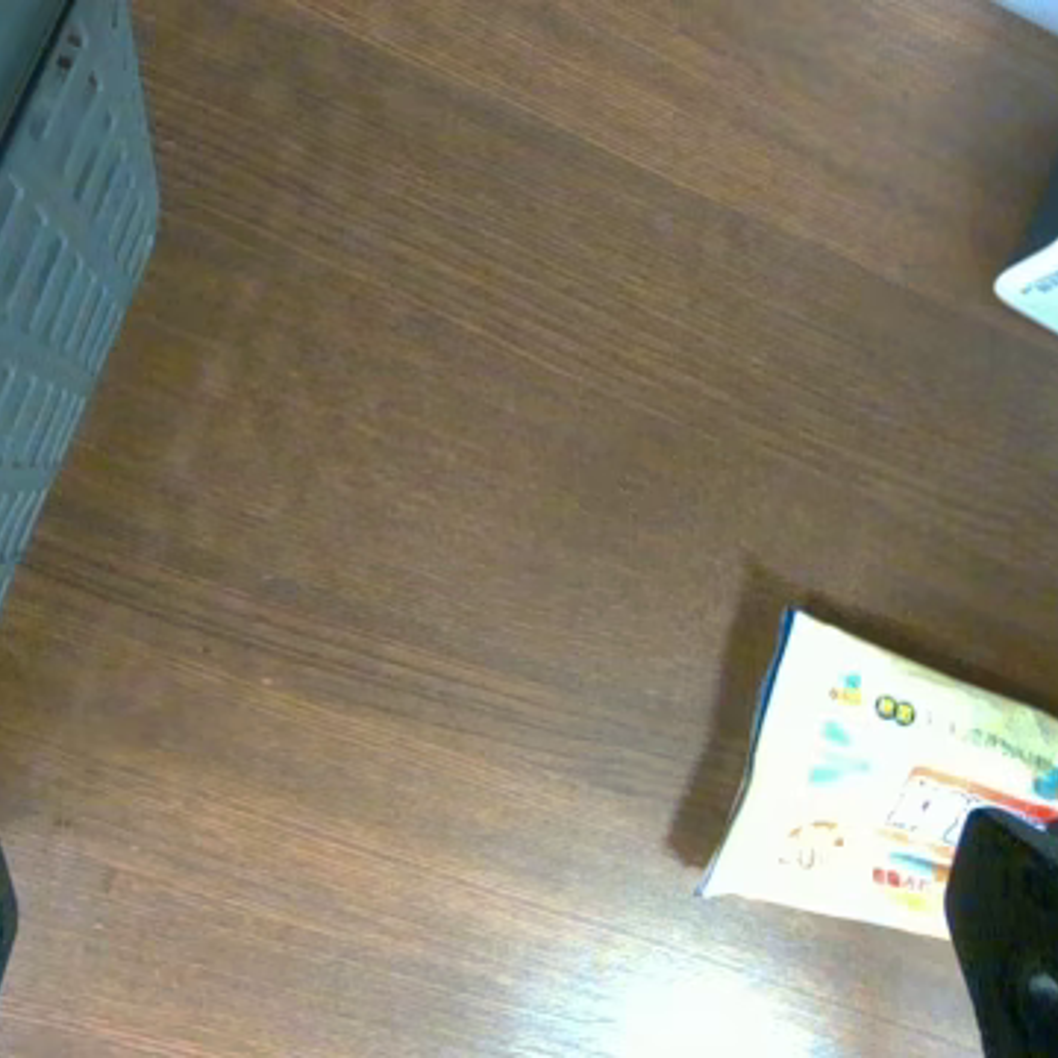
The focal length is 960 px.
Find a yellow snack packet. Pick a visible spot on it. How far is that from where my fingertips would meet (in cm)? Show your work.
Where the fingertips would meet: pixel (480, 870), depth ≈ 9.5 cm
Yellow snack packet: pixel (891, 750), depth ≈ 44.2 cm
Ahead = object depth - fingertip depth = 44.2 - 9.5 = 34.7 cm
Right of the fingertips ≈ 18.8 cm
Down from the fingertips ≈ 6.8 cm
Total distance = √(ahead² + right² + down²) = √(34.7² + 18.8² + 6.8²) = 40.0 cm
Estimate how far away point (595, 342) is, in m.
0.441
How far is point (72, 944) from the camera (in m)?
0.409
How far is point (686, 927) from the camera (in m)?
0.450
